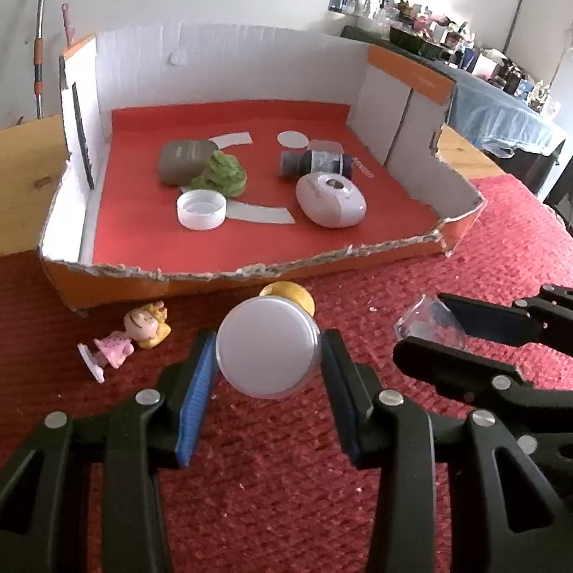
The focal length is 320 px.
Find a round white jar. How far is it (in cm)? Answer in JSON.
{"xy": [267, 347], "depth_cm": 11.1}
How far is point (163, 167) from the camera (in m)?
0.225
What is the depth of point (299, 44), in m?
0.263
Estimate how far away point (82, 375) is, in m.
0.132
